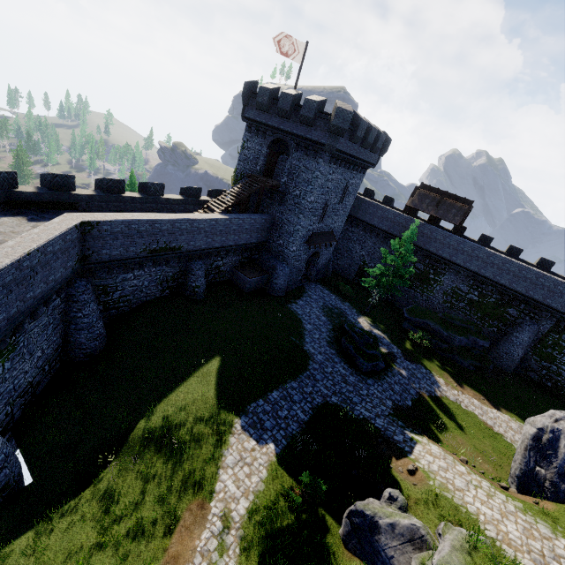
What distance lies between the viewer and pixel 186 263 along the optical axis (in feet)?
74.2

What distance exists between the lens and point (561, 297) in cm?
2677

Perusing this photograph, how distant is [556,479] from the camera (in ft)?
43.2

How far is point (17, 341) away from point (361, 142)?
2782 centimetres

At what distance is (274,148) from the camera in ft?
89.9

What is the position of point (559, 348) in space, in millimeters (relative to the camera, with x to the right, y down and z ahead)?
(27339, 6497, 27906)

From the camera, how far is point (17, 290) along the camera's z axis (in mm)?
11023

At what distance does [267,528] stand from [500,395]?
24.5m

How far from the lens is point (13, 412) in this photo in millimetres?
13539

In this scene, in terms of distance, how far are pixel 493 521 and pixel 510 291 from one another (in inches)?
980

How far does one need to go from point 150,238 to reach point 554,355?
3848 centimetres

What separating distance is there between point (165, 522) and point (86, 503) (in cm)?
353

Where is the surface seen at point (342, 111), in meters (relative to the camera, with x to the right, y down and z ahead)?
(4.51, -12.93, 21.39)

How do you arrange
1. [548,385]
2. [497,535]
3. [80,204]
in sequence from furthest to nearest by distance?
[548,385] > [80,204] > [497,535]

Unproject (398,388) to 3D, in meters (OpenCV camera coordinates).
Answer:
(8.73, 8.00, 21.25)

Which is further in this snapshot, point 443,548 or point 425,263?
point 425,263

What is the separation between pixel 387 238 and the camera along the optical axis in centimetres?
3553

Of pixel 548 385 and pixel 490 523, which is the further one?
pixel 548 385

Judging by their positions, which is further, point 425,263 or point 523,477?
point 425,263

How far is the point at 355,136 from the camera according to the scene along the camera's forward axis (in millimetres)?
23641

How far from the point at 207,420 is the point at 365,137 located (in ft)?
84.2

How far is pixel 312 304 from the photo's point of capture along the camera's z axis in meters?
28.9

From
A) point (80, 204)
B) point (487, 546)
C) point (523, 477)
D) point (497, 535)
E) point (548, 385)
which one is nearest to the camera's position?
point (487, 546)
